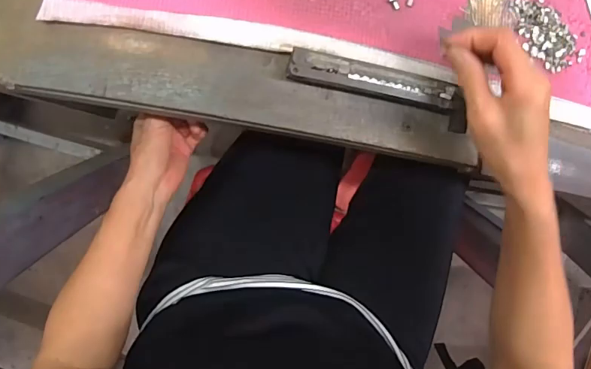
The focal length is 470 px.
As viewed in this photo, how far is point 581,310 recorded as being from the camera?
520mm

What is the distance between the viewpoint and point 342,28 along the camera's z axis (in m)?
0.359

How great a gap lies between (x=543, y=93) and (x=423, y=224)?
26.5cm

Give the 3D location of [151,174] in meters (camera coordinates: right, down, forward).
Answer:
(-0.140, -0.010, 0.436)

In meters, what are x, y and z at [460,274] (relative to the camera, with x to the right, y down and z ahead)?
(0.344, 0.191, 0.916)

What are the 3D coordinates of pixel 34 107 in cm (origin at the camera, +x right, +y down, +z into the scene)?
(-60.8, -17.7, 94.4)

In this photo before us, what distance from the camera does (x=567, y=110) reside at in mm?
388

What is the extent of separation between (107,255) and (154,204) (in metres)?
0.069

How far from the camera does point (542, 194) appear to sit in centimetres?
30.9

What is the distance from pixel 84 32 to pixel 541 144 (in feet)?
1.201

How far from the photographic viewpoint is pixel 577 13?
383 millimetres

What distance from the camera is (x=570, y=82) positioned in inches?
15.17

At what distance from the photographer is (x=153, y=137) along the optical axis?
0.436m

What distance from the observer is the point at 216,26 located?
34.7 cm

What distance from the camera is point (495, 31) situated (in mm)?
291
